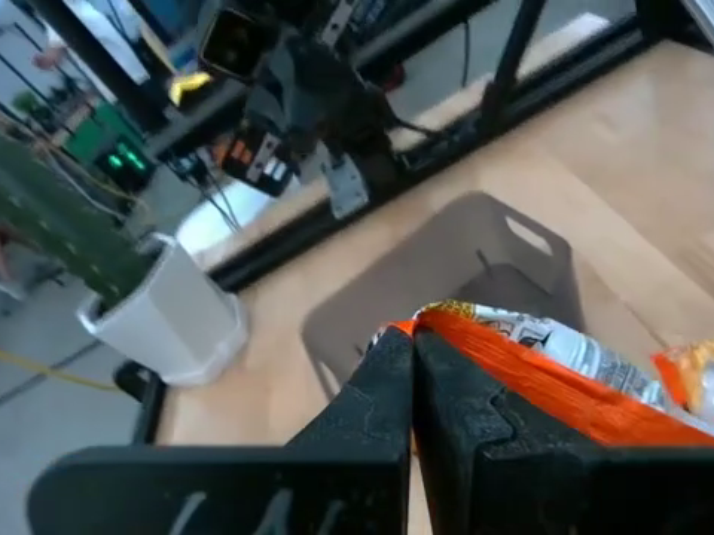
How far back from the lens is pixel (168,349)? -> 52.6 centimetres.
What distance separates pixel (168,349) from pixel (464,407)? -> 51.2 centimetres.
Pixel (386,245) to pixel (225,433), how far? -> 26.7 centimetres.
Who's farther from the camera here, pixel (464,407) or pixel (94,70)? -> Pixel (94,70).
In this picture, how far from the camera is pixel (225,433)? -> 49.3 centimetres.
Please determine how far apart pixel (305,103) and pixel (94,70) are. -> 79.0 centimetres.
Where along the depth axis is pixel (506,168), counting from the camera? -> 53.9 centimetres.
Pixel (386,245) and pixel (305,103): which one is nearer to the camera? -> Pixel (305,103).
